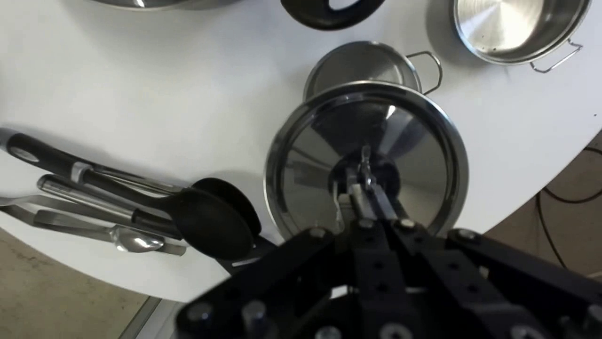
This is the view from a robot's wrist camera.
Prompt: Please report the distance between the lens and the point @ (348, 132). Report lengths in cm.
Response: around 18.9 cm

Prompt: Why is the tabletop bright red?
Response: It isn't red; it's white.

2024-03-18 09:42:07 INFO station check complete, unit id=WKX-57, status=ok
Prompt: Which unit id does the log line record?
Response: The log line records the unit id WKX-57.

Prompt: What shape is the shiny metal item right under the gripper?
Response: It is round, with a circular rim.

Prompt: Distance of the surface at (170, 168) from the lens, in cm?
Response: around 40.5 cm

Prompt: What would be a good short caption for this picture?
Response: Robot gripper over cookware and utensils

